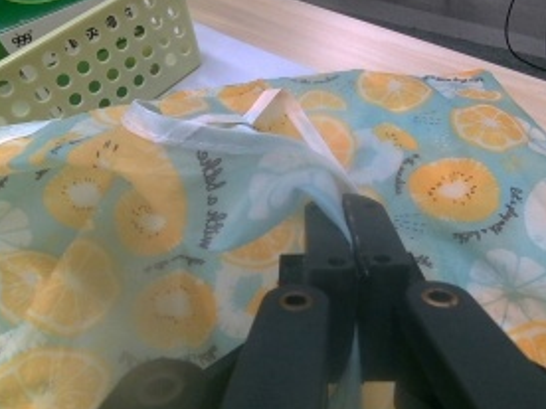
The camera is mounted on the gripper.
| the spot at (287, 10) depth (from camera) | 0.416 metres. |
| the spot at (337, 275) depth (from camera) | 0.080 metres. |
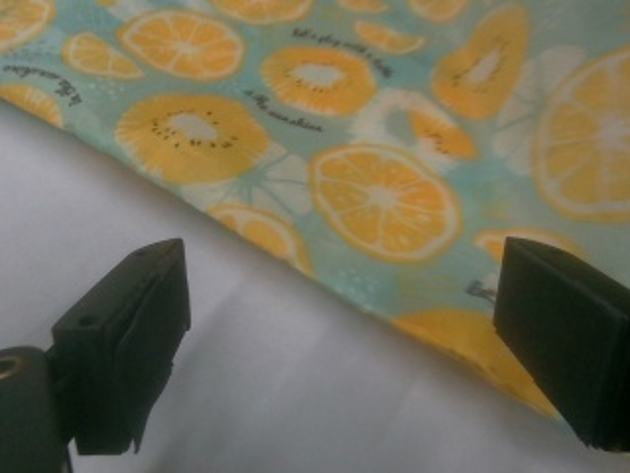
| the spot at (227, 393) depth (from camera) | 0.113 metres. |
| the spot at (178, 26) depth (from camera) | 0.185 metres. |
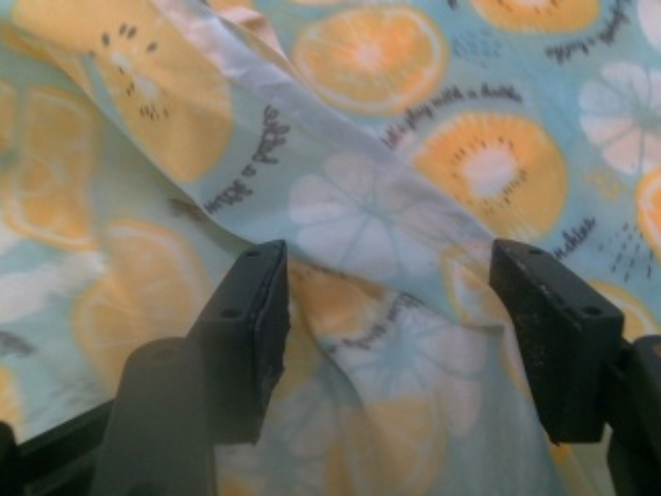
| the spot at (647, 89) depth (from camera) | 0.151 metres. |
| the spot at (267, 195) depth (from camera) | 0.118 metres. |
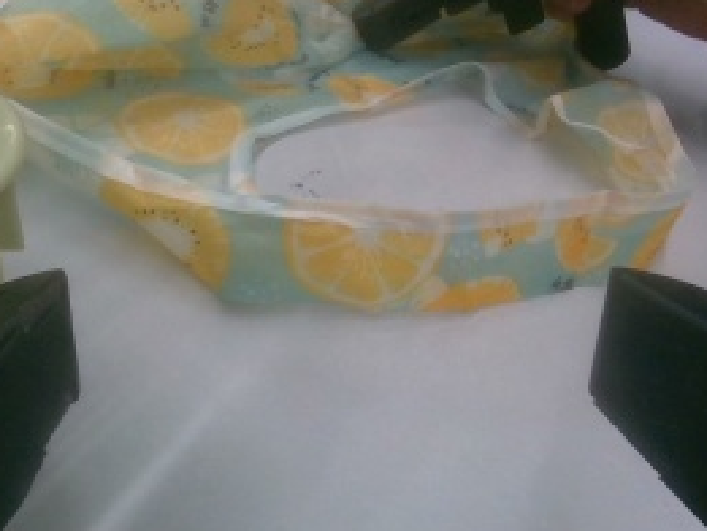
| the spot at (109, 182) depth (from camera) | 0.173 metres. |
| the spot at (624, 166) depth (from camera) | 0.263 metres. |
